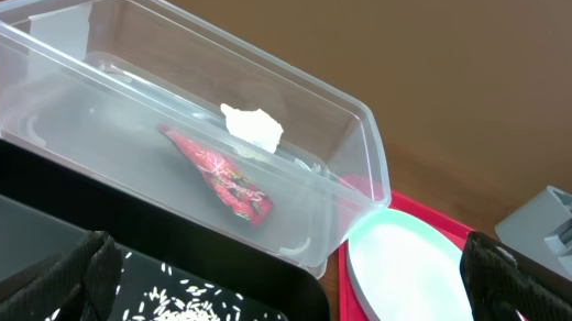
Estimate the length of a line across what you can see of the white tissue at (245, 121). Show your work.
Physical span: about 6.9 cm
Opposite edges: (221, 110), (280, 137)
Span in pixels = sqrt((280 - 221)^2 + (137 - 110)^2) = 65 px
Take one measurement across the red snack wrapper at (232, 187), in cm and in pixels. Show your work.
Physical span: about 9.8 cm
Opposite edges: (175, 130), (264, 218)
Span in pixels = sqrt((264 - 175)^2 + (218 - 130)^2) = 125 px
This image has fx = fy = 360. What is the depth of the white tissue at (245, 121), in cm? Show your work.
Depth = focal length * physical span / span in pixels = 360 * 6.9 / 65 = 38.2 cm
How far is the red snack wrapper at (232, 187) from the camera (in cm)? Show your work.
Depth = focal length * physical span / span in pixels = 360 * 9.8 / 125 = 28.2 cm
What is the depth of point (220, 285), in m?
0.265
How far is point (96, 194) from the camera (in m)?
0.241
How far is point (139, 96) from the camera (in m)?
0.235
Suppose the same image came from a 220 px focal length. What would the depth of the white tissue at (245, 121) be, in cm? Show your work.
Depth = focal length * physical span / span in pixels = 220 * 6.9 / 65 = 23.4 cm
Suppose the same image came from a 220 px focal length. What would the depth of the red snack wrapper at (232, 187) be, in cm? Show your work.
Depth = focal length * physical span / span in pixels = 220 * 9.8 / 125 = 17.2 cm
